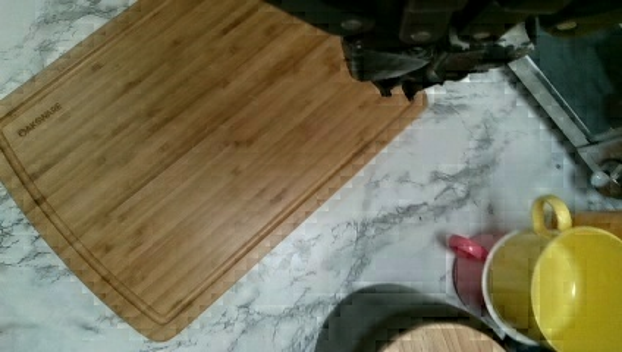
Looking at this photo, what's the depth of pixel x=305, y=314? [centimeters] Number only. 48.3
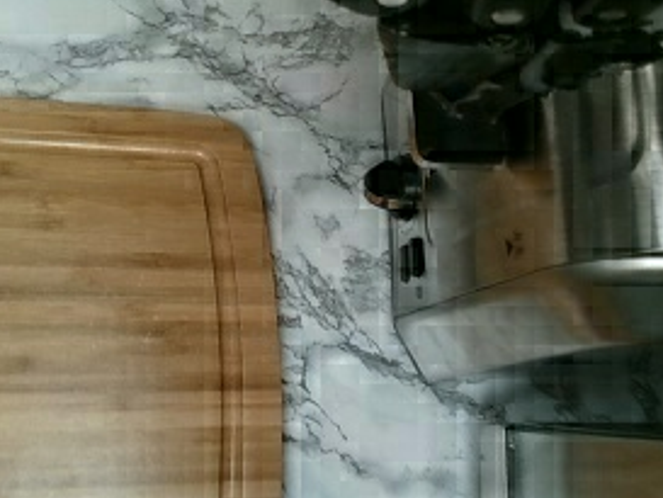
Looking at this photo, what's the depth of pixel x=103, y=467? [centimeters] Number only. 30.5
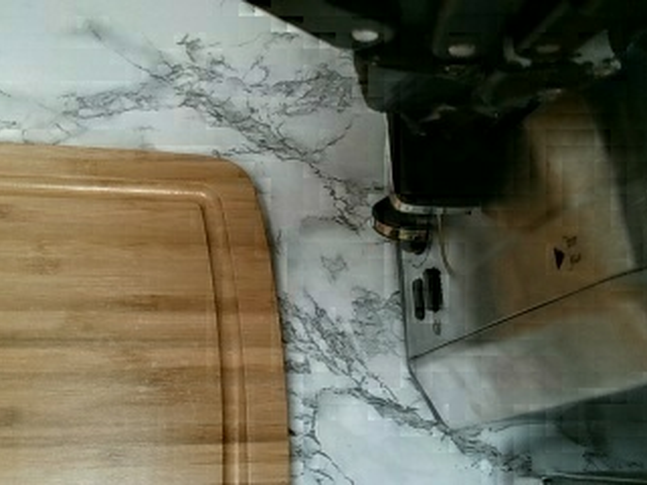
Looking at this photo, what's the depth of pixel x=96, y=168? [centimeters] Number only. 26.9
